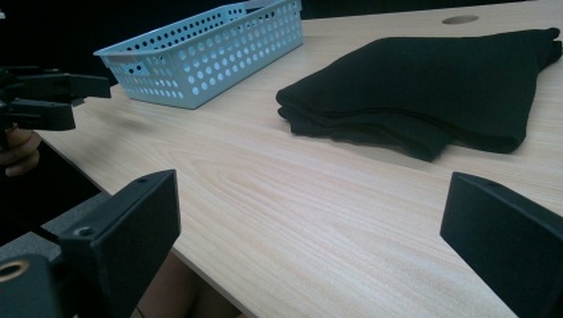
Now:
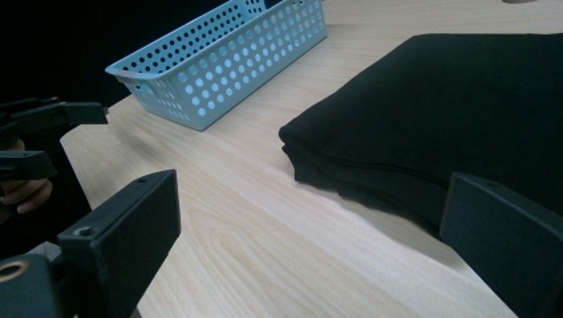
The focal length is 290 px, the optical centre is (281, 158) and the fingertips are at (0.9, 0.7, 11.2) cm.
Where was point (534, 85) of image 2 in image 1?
[471, 62]
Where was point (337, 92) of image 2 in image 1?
[323, 69]
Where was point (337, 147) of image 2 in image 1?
[328, 104]
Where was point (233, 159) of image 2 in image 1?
[229, 126]
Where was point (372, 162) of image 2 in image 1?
[359, 109]
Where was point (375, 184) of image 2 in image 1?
[363, 121]
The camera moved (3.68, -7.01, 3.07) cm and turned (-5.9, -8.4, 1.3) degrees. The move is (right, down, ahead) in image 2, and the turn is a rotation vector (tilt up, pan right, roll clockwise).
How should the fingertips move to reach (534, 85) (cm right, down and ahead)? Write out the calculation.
Same point in image 1: (471, 62)
Lens distortion: small
Corrected for the turn = (471, 62) rotated by (5.9, 8.4, -1.3) degrees = (547, 8)
Parallax in y = 8 - 85 = -77 px
Pixels from centre = 8 - 158 = -150 px
Depth = (focal length × move down - pixels from centre × move ahead) / parallax = (290 × (-7.01) - (-150) × 3.07) / (-77) = (-2032.9 - (-460.5)) / (-77) = -1572.4 / (-77) = 20.4 cm
Right of the camera ≈ 18.0 cm
Down from the camera ≈ -5.2 cm
Offset = (right, down, depth) - fingertips = (18.0, -5.2, 20.4) - (0.9, 0.7, 11.2) = (17.1, -5.9, 9.2) cm
Is that point where the fingertips would close? no
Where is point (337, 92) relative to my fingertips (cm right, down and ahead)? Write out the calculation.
Same point in image 1: (323, 69)
Lens distortion: small
Corrected for the turn = (323, 69) rotated by (5.9, 8.4, -1.3) degrees = (368, 30)
Parallax in y = 30 - 92 = -62 px
Pixels from centre = 30 - 158 = -128 px
Depth = (focal length × move down - pixels from centre × move ahead) / parallax = (290 × (-7.01) - (-128) × 3.07) / (-62) = (-2032.9 - (-392.96)) / (-62) = -1639.94 / (-62) = 26.5 cm
Right of the camera = (x - centre x) × depth / focal length = (337 - 281) × 26.5 / 290 = 5.1 cm
Down from the camera = (y - centre y) × depth / focal length = (92 - 158) × 26.5 / 290 = -6.0 cm
Offset = (right, down, depth) - fingertips = (5.1, -6.0, 26.5) - (0.9, 0.7, 11.2) = (4.2, -6.7, 15.3) cm
Is that point where the fingertips would close? no
